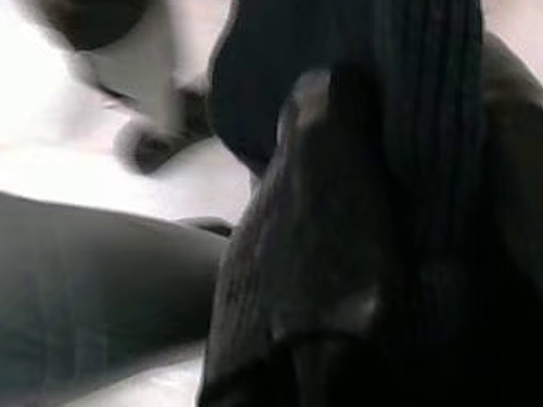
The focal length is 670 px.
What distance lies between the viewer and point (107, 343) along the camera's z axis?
0.840 ft

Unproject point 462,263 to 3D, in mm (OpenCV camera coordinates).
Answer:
(18, 5, 61)

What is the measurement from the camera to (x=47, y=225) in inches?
9.90

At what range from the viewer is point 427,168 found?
2.39 inches

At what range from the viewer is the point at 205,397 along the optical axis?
0.075m

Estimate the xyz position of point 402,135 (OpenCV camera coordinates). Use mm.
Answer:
(12, -6, 61)

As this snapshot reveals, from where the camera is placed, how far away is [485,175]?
6.0cm

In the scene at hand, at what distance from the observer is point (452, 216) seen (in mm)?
61

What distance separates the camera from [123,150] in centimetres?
88.1

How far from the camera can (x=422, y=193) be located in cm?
6.1

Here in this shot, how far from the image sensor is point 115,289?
260 mm

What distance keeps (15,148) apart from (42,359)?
0.750 m

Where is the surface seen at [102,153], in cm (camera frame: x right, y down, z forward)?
(-21.7, -6.7, 89.1)
